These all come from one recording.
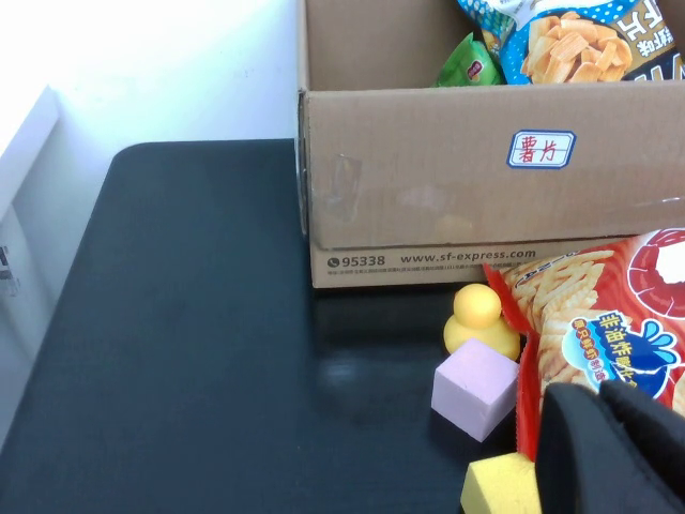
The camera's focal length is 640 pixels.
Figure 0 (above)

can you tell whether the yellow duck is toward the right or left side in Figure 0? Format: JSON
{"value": "right"}
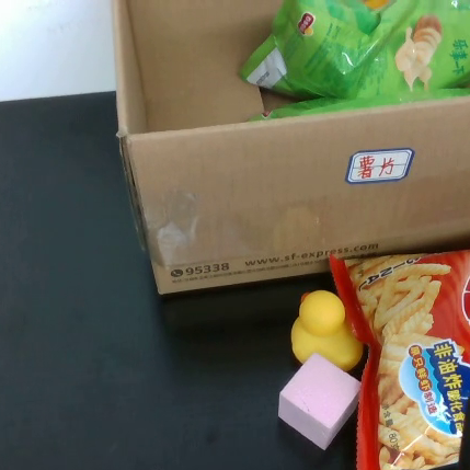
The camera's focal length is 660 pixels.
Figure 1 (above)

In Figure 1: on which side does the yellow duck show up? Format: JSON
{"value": "right"}
